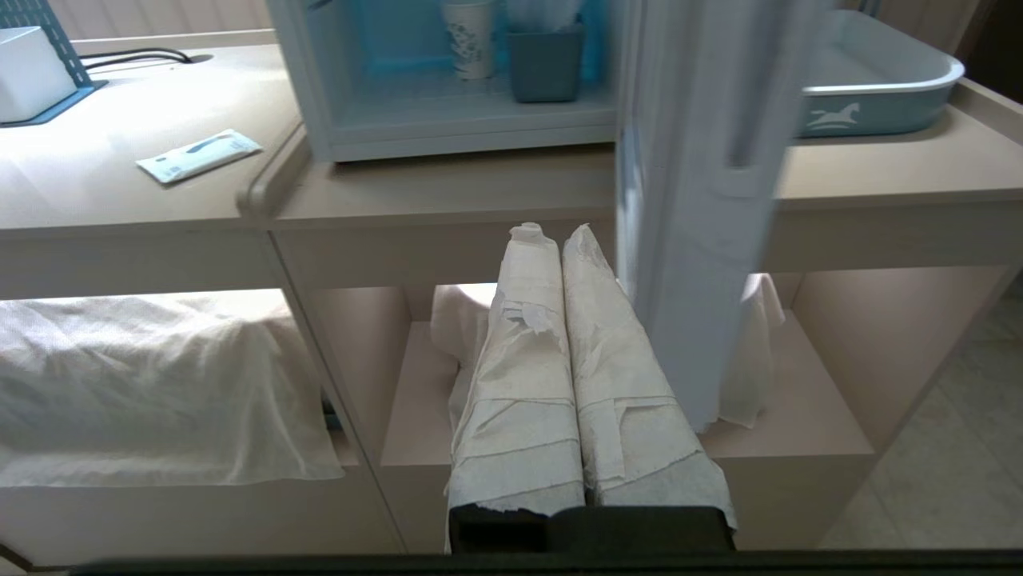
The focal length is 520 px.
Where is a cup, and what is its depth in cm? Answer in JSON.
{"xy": [467, 50], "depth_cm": 63.8}
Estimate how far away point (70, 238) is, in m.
0.559
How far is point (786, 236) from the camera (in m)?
0.553
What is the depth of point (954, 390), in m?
1.411
